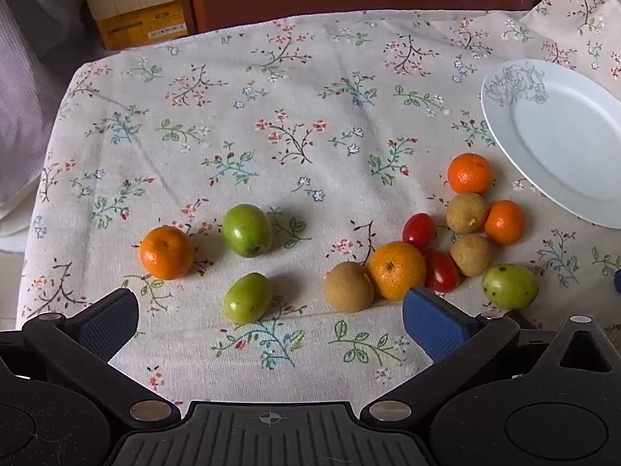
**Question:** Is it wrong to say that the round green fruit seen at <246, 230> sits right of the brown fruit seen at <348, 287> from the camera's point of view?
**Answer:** yes

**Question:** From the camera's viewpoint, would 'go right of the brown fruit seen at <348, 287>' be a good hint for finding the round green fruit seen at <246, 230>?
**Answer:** no

